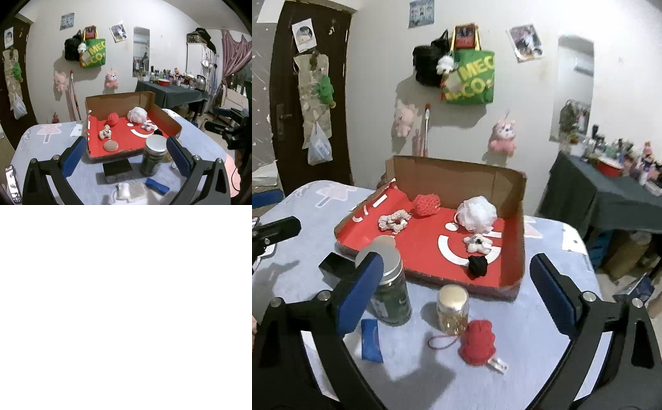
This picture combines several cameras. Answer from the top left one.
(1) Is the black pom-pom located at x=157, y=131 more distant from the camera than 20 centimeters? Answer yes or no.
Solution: Yes
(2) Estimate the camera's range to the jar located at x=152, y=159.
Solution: Somewhere near 0.198 meters.
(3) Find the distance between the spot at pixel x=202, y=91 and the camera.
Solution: Estimated at 1.207 meters.
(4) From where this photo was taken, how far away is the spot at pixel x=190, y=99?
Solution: 1.161 meters.
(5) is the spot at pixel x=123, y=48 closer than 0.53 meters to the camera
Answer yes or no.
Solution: No
